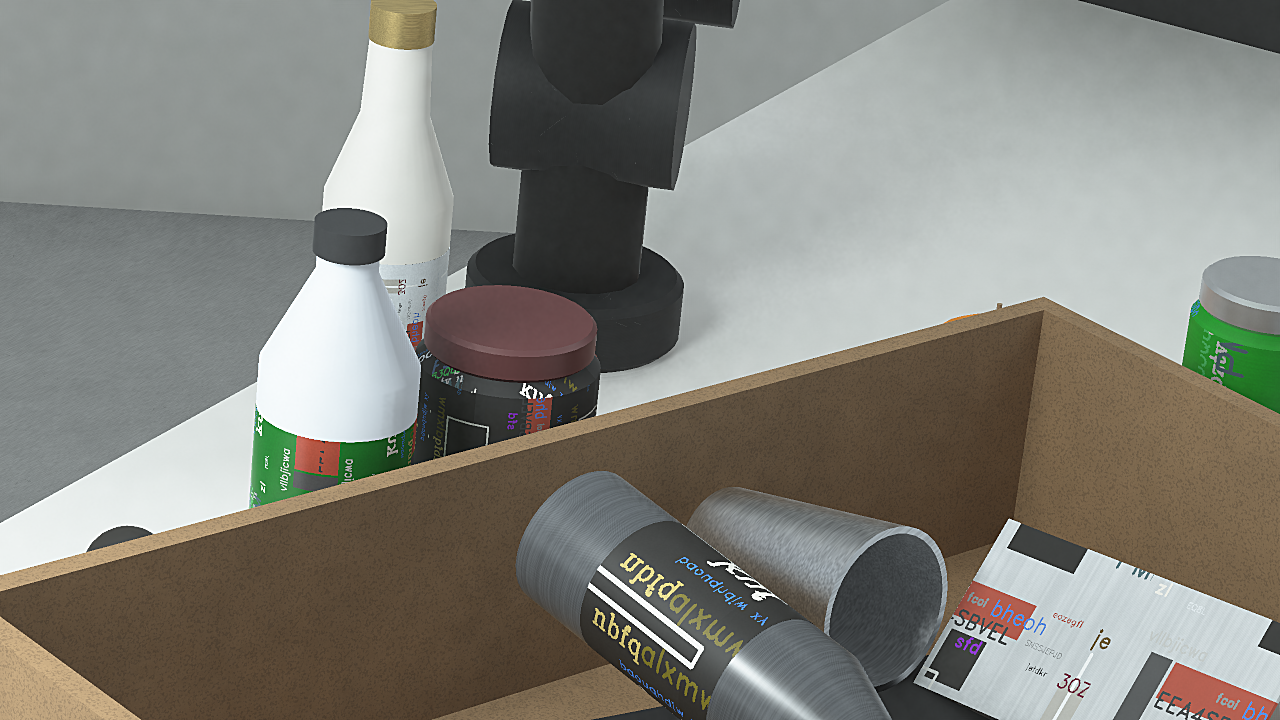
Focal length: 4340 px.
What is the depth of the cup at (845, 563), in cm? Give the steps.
Physical span: about 9.4 cm
Endpoints: (764, 493), (933, 640)
Span in the image = sqrt((933 - 764)^2 + (640 - 493)^2) = 224 px
Depth = focal length * physical span / span in the image = 4340 * 9.4 / 224 = 182.1 cm
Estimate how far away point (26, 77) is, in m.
4.29
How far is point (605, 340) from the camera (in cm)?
216.6
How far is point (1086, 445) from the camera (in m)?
1.99
